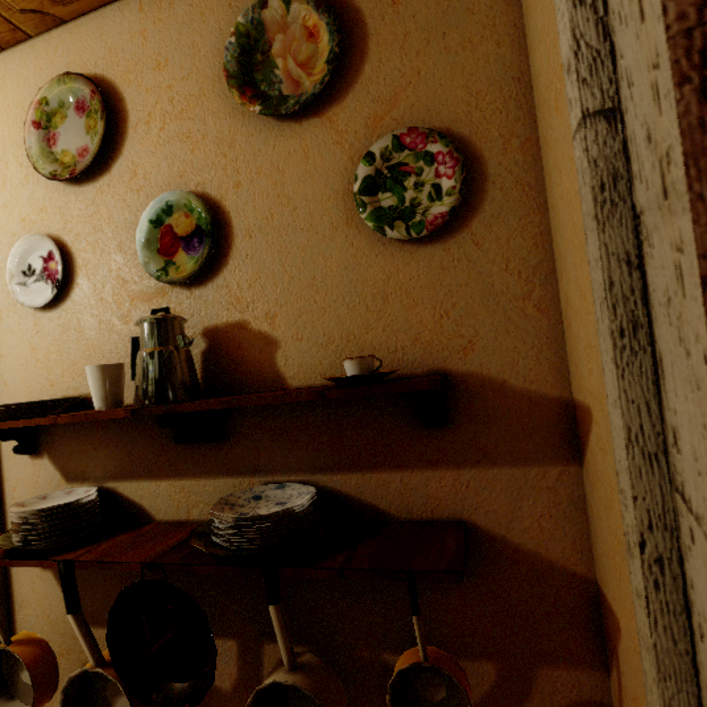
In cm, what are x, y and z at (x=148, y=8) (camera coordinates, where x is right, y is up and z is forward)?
(-69, 115, 140)

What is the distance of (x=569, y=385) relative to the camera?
1.06m

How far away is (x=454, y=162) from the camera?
1105 millimetres

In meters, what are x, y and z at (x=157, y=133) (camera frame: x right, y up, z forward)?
(-0.65, 0.73, 1.39)

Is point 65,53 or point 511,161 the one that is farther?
point 65,53

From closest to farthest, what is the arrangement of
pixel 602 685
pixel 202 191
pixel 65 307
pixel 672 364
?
pixel 672 364
pixel 602 685
pixel 202 191
pixel 65 307

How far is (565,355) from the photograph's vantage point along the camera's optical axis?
106cm

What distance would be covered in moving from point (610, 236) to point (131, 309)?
1.38 meters

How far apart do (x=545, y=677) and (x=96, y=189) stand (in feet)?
6.54

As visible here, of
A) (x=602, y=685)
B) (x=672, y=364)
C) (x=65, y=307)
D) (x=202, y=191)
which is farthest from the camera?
(x=65, y=307)

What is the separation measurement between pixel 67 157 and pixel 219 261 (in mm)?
725

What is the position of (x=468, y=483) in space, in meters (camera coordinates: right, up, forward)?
(0.30, -0.34, 1.12)

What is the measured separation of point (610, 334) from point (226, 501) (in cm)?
101

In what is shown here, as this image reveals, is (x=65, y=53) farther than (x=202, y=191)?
Yes

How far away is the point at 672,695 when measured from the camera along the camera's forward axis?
0.56m

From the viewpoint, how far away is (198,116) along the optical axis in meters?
1.34

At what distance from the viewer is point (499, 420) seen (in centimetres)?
110

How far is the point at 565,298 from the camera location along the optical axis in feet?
3.32

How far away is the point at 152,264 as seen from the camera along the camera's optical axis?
1.36 m

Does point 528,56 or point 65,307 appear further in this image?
point 65,307

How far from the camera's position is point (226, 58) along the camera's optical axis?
127 centimetres

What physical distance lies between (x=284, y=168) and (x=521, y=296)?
0.78 metres

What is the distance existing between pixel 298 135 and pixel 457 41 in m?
0.49
